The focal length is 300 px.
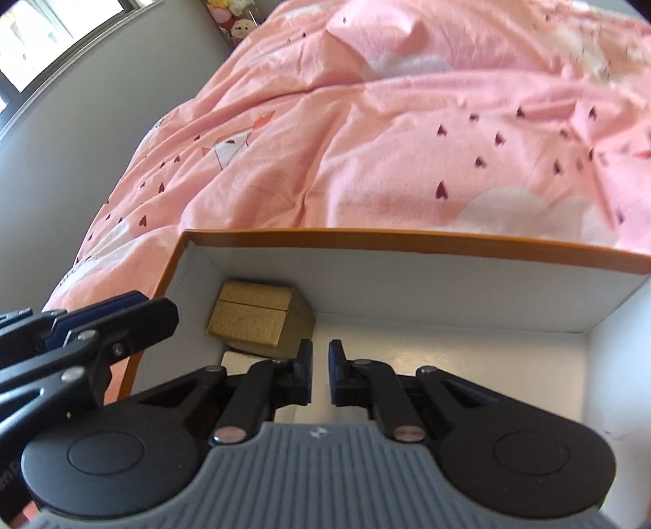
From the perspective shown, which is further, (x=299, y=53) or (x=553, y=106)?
(x=299, y=53)

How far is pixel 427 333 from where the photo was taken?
0.735 feet

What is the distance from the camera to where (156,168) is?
40.0cm

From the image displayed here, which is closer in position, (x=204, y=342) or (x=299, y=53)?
(x=204, y=342)

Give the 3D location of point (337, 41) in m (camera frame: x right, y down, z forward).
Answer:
(0.027, -0.361, 0.372)

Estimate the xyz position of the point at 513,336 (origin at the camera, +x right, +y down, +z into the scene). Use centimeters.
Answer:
(15.0, 4.8, 19.9)

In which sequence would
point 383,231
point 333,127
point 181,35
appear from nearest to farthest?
point 383,231 < point 333,127 < point 181,35

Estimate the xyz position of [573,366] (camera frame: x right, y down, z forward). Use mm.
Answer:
(199, 72, 169)

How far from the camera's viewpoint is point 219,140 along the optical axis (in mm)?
376

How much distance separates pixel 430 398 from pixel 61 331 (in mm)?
145

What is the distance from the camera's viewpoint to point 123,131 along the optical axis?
43.38 inches

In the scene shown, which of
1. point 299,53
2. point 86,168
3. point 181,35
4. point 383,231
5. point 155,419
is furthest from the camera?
point 181,35

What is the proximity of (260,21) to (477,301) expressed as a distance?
6.761ft

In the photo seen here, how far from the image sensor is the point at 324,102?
0.352 meters

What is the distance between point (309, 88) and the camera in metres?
0.408

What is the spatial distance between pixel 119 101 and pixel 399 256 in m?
1.539

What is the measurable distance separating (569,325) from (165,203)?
423 mm

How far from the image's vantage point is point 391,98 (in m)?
0.346

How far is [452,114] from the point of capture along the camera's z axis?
10.64 inches

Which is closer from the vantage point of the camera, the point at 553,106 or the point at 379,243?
the point at 379,243

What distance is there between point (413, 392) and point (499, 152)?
0.794 feet

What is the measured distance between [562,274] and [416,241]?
8.4cm

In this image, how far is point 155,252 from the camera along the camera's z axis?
26.6 centimetres
